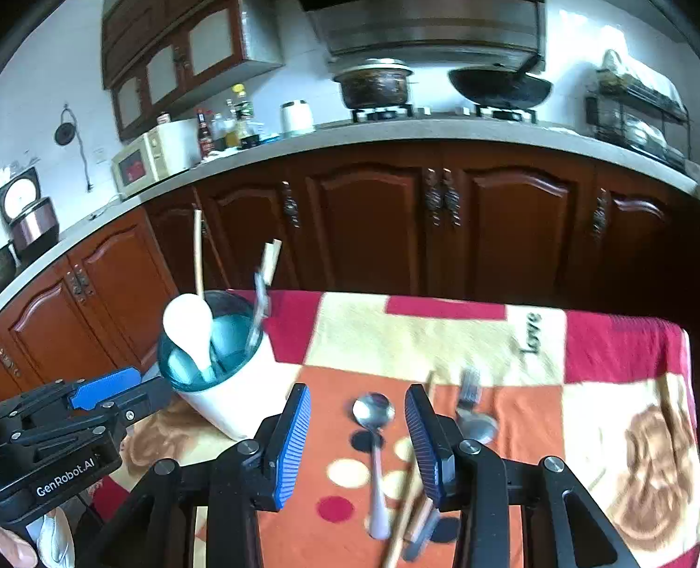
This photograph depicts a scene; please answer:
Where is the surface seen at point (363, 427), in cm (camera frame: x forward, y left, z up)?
(28.3, -1.4, -15.4)

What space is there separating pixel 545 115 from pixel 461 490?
4.313 feet

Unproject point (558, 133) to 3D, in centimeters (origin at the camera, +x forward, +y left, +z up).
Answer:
(45.1, -45.3, 35.5)

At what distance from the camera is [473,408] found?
0.28 m

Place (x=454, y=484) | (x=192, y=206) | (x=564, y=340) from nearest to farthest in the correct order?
(x=454, y=484) → (x=564, y=340) → (x=192, y=206)

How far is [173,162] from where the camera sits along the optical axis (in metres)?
1.12

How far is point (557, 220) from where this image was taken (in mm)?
568

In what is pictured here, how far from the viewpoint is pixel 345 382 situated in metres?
0.34

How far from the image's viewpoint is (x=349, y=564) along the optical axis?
0.15m

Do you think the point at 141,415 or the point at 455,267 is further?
the point at 455,267

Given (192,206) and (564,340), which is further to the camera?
(192,206)

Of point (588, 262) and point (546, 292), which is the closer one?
point (588, 262)

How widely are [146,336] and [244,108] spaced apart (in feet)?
3.44

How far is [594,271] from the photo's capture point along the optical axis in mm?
576

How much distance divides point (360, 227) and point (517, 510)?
721mm

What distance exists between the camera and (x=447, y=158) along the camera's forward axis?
60.3 centimetres

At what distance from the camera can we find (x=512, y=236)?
64.1 cm

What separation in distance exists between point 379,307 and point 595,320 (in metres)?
0.30

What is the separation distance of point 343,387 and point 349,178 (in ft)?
1.81

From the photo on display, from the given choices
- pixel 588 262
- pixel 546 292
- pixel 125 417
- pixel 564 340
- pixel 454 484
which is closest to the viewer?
pixel 454 484

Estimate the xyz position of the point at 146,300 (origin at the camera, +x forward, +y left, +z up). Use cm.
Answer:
(106.7, 91.9, -4.5)

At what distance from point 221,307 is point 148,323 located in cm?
110.6

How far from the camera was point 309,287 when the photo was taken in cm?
95.4
